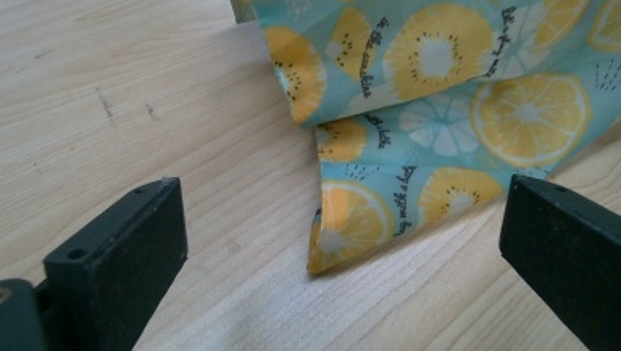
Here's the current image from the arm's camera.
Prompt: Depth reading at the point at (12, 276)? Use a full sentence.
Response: The camera sees the point at (12, 276) at a depth of 15.0 cm.

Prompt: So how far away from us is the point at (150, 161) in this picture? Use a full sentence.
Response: The camera sees the point at (150, 161) at a depth of 18.2 cm.

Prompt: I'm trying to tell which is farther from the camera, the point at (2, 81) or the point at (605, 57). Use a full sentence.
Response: From the camera's viewpoint, the farther of the point at (2, 81) and the point at (605, 57) is the point at (2, 81).

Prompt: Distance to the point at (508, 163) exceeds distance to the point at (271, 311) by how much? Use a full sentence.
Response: Behind the point at (271, 311), at a greater camera distance, sits the point at (508, 163), by 3.0 cm.

